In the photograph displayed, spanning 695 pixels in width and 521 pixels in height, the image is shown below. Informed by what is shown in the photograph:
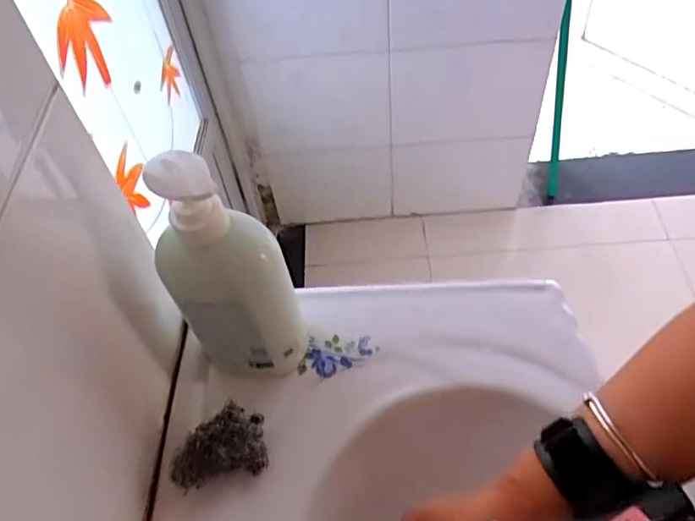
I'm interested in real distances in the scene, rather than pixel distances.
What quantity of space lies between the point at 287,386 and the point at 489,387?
169mm

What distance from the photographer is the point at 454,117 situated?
4.333 feet

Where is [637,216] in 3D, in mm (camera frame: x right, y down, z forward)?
(721, -111, 1459)

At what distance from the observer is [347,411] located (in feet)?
1.596

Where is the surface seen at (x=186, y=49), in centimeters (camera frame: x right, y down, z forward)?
(-28.9, -38.0, 105.3)

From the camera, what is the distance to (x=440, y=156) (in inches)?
55.20

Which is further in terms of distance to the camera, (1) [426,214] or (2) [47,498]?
(1) [426,214]

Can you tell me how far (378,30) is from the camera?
1.135 m

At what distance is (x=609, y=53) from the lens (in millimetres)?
1710

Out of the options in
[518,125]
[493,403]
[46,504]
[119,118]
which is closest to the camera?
[46,504]

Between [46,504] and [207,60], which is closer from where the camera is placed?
[46,504]

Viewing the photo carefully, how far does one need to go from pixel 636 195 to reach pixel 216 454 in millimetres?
1466

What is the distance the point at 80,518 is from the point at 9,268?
166 mm

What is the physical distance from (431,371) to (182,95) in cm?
75.1

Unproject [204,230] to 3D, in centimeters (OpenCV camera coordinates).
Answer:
(-9.2, -1.9, 37.7)

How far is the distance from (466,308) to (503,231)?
1004mm

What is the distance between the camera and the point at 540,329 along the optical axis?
0.513 metres

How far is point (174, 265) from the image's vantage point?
1.320ft

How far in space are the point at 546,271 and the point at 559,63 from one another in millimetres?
498

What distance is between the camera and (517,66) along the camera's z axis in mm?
1190

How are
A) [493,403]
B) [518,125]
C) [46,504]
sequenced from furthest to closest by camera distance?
[518,125]
[493,403]
[46,504]

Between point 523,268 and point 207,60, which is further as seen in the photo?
point 523,268

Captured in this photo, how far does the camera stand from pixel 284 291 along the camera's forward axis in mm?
447
